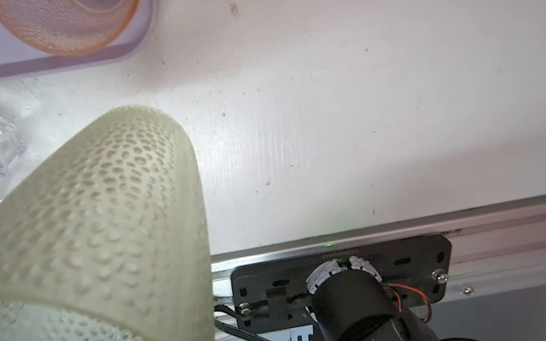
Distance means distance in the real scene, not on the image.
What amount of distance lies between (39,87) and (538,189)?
0.425 meters

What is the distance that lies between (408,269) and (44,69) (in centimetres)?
34.0

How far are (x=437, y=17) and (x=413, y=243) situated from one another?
0.578 feet

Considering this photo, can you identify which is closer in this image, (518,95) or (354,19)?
(354,19)

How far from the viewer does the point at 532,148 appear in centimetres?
34.1

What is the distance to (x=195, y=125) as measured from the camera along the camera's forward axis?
10.21 inches

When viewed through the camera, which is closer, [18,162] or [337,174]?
[18,162]

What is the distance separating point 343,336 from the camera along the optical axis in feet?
0.753

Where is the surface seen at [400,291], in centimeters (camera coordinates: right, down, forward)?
(11.4, 10.6, 35.6)

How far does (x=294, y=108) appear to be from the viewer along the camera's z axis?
27.4 centimetres

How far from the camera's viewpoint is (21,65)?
8.25 inches

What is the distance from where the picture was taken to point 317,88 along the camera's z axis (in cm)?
27.2

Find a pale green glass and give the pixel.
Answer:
[60, 287]

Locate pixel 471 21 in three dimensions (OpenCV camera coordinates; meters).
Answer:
(0.139, -0.101, 0.281)

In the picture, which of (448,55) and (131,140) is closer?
(131,140)

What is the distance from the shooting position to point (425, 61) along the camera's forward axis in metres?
0.284

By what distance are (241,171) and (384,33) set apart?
0.140 meters

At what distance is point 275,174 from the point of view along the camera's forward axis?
29.2 cm
